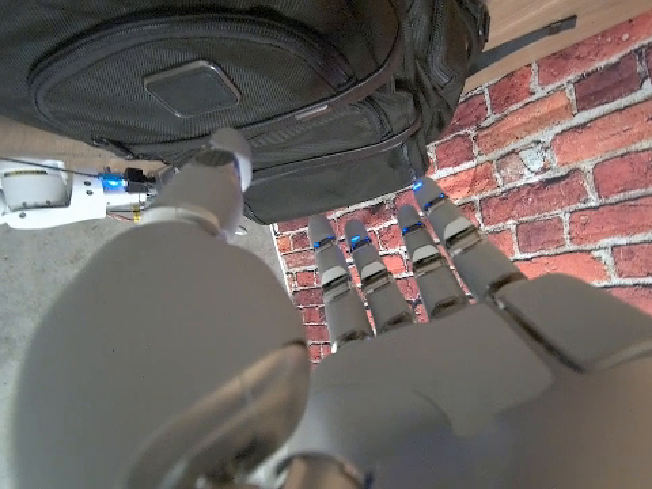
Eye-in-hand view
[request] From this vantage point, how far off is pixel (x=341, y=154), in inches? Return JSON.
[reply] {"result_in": 14.0}
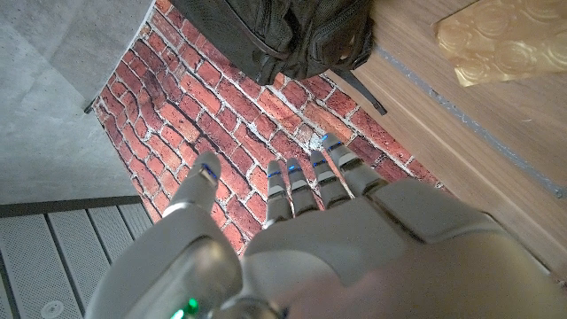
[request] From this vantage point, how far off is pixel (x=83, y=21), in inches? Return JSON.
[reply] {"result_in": 30.6}
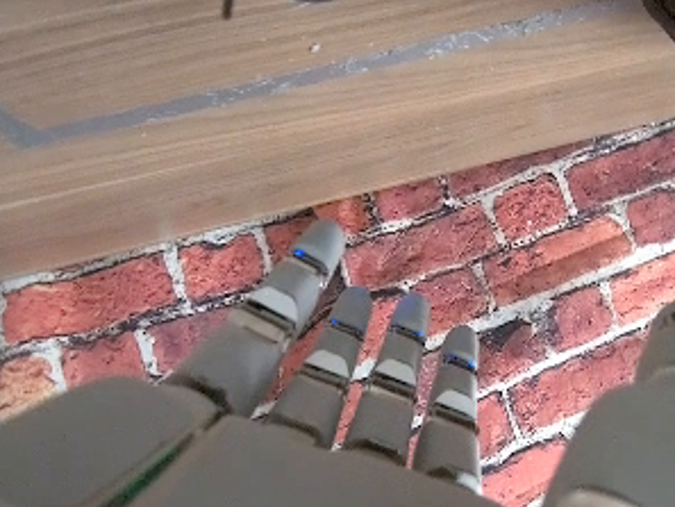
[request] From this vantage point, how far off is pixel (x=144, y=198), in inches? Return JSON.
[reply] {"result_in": 19.5}
